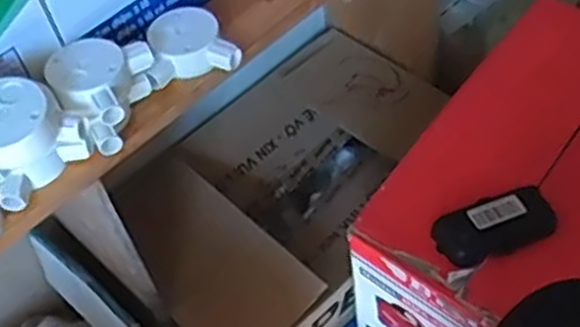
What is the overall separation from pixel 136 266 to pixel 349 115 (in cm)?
36.7

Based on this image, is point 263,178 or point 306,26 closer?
point 263,178

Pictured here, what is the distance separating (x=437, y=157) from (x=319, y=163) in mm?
326

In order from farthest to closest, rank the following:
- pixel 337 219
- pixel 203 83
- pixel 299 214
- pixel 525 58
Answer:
pixel 299 214
pixel 337 219
pixel 525 58
pixel 203 83

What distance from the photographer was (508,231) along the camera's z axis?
2.072ft

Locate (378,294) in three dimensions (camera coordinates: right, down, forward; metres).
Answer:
(0.088, 0.130, 0.719)

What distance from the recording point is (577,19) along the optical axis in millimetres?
794

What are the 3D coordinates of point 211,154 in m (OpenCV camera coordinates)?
(-0.107, -0.013, 1.016)

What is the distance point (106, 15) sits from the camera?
2.208 feet

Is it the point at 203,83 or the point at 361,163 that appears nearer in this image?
the point at 203,83

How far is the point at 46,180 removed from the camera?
626 mm

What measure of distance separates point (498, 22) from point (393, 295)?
73.9 centimetres

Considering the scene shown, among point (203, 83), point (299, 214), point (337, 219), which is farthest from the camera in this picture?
point (299, 214)

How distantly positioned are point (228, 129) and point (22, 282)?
33.4 centimetres

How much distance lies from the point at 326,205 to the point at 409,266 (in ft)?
1.139

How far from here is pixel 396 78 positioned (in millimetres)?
1041

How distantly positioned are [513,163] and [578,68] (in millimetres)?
129

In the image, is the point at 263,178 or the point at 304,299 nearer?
the point at 304,299

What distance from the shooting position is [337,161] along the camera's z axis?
1049 millimetres

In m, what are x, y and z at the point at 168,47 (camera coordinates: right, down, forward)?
(-0.110, -0.105, 0.678)

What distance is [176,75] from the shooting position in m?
0.679

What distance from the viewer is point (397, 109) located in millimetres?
995

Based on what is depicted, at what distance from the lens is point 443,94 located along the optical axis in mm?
1023
